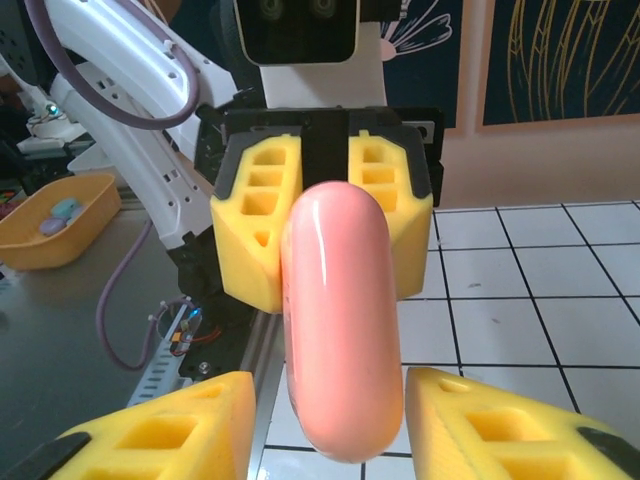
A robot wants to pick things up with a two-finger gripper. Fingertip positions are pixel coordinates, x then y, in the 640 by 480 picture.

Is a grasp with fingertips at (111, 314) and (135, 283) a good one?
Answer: No

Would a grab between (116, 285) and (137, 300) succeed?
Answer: Yes

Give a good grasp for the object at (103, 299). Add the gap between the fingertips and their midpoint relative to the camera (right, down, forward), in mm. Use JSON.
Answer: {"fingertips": [[110, 296], [138, 292]], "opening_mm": 32, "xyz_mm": [-215, 55, 432]}

